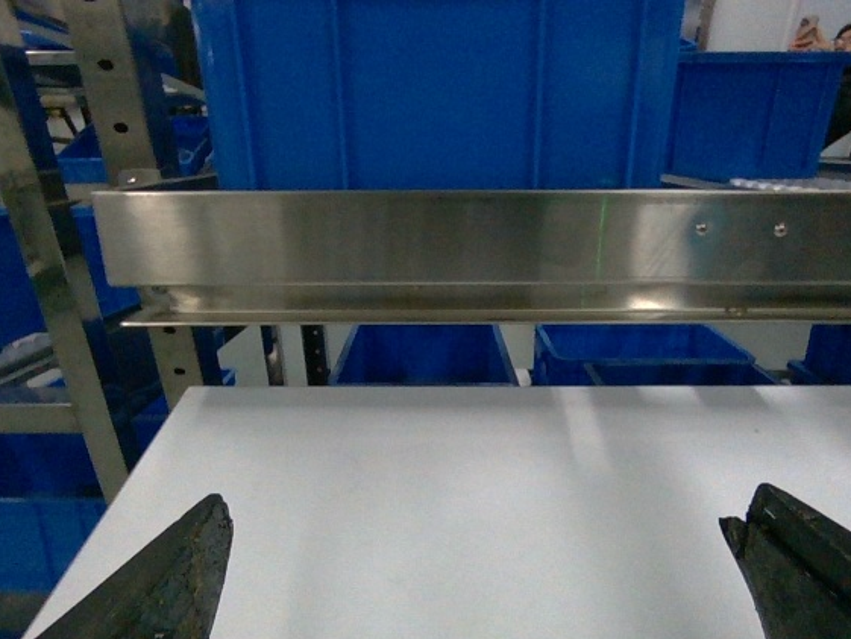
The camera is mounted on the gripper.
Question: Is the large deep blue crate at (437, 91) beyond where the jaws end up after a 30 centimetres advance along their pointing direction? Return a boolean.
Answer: true

